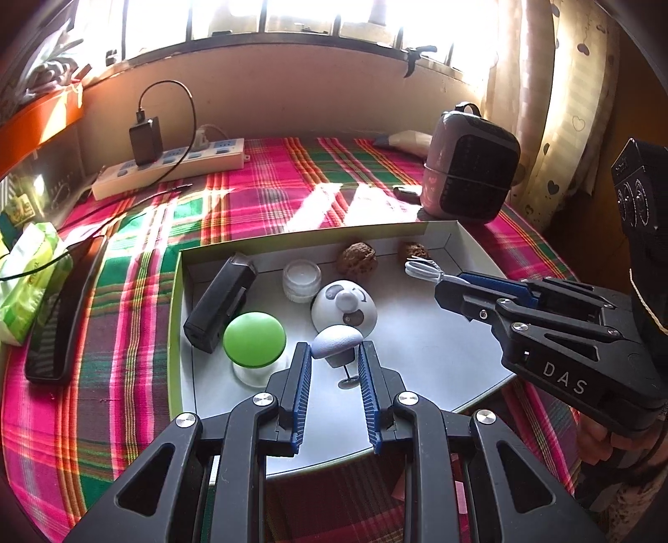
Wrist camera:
Give me the depth of the surface at (375, 285). (Unit: metres)
0.198
Give me the depth of the surface at (193, 287). (Unit: metres)
0.173
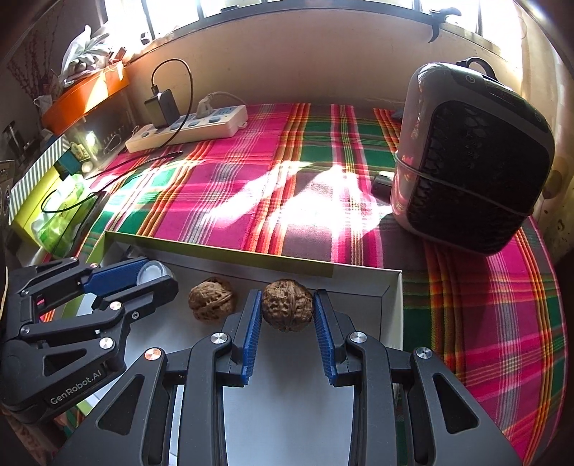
Give me the depth of the surface at (256, 91). (Unit: metres)
0.368
Give me the depth of the surface at (245, 56). (Unit: metres)
0.309
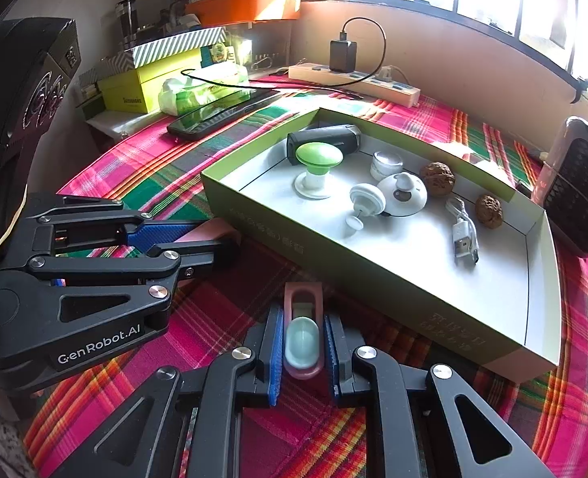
Give me the depth of the surface at (318, 163). (Unit: metres)
0.158
Give me the depth of the surface at (313, 59). (Unit: metres)
0.512
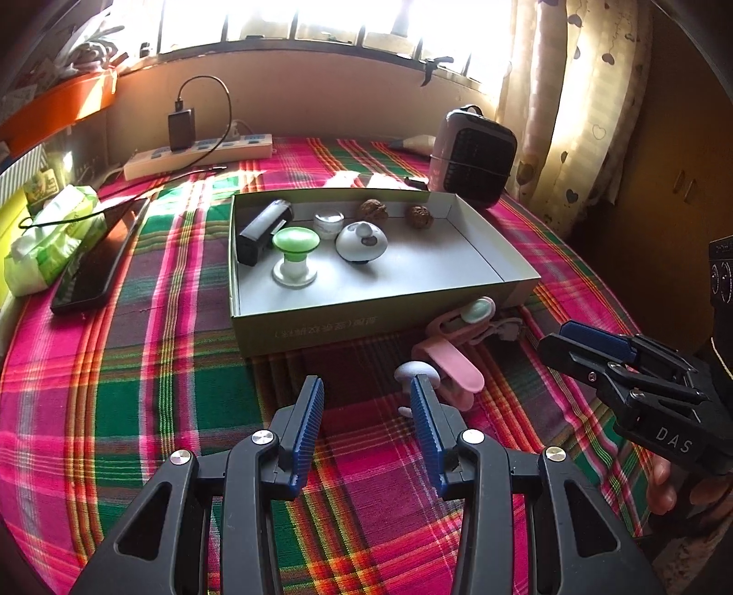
Give me the depth of the surface at (171, 180). (Unit: metres)
0.291
Give me the depth of the surface at (285, 110). (Unit: metres)
0.443
